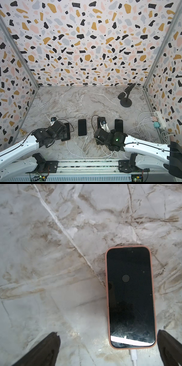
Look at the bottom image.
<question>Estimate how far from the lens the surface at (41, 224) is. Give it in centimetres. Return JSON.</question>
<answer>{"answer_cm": 19.3}</answer>
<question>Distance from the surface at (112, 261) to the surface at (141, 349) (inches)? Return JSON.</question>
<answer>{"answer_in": 5.5}</answer>
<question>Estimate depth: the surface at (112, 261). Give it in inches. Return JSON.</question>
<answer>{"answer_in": 6.3}</answer>
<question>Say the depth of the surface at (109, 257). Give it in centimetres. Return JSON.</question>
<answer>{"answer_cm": 16.0}</answer>
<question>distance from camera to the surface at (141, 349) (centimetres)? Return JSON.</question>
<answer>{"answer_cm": 14.7}</answer>
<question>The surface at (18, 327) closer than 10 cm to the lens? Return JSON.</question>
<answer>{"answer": false}</answer>
